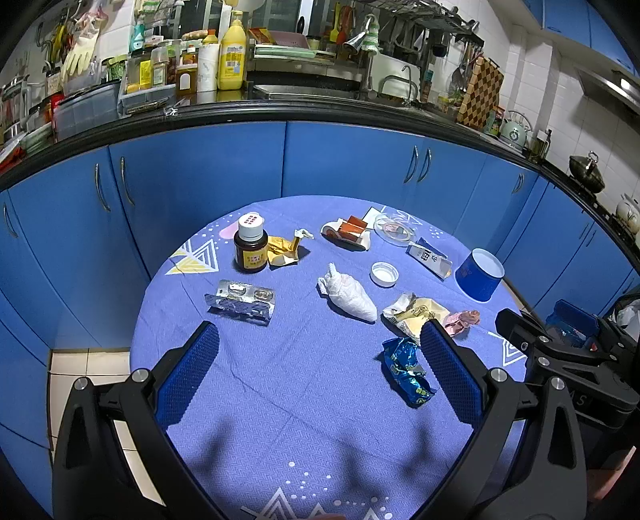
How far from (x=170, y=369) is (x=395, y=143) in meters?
0.625

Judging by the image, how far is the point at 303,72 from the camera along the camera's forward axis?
2.592 feet

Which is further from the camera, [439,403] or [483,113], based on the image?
[483,113]

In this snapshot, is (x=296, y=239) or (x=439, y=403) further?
(x=296, y=239)

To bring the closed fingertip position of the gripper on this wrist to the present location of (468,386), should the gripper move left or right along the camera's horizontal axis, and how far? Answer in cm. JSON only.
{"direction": "right", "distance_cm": 5.2}

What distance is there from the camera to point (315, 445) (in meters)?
0.173

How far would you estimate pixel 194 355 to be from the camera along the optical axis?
0.278ft

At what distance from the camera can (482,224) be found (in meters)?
0.989

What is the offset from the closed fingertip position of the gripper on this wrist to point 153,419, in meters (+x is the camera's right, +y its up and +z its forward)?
(-0.047, -0.011, -0.084)

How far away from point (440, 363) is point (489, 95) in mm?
1574

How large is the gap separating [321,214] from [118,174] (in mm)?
430

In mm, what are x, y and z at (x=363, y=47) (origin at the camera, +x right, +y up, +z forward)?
(153, 722, 609)

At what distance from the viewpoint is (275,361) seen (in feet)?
0.763

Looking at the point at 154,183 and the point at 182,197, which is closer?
the point at 154,183

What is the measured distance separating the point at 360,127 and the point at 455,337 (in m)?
0.457

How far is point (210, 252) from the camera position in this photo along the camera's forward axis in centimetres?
33.3

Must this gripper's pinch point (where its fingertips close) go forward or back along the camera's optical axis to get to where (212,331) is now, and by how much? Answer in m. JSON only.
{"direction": "back", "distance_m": 0.028}

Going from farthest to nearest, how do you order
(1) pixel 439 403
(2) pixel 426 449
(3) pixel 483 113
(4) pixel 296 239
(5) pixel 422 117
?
(3) pixel 483 113, (5) pixel 422 117, (4) pixel 296 239, (1) pixel 439 403, (2) pixel 426 449

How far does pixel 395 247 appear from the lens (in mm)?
408

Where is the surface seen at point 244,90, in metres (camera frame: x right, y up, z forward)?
(-0.218, 0.484, 0.576)

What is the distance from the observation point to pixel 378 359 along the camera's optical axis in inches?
9.85

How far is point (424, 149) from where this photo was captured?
23.31 inches

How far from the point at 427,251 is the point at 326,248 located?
0.163 m

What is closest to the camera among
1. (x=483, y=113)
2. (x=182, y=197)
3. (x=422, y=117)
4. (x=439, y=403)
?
(x=439, y=403)

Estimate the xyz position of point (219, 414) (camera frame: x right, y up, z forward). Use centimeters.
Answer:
(-9.1, -14.5, 17.9)

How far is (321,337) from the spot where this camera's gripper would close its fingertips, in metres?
0.143
